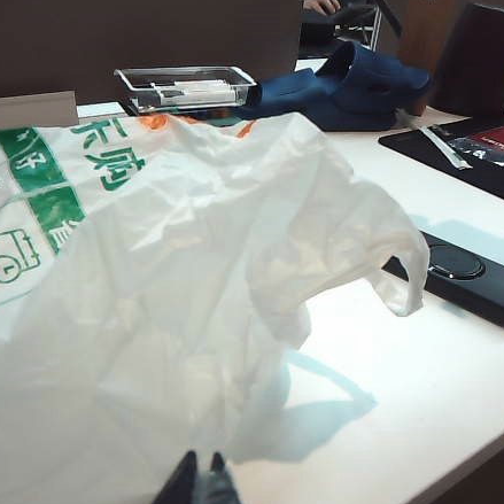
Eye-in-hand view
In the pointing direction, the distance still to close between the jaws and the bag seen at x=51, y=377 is 3.6in.
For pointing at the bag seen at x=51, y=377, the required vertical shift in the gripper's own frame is down.
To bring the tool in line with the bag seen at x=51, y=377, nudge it left.
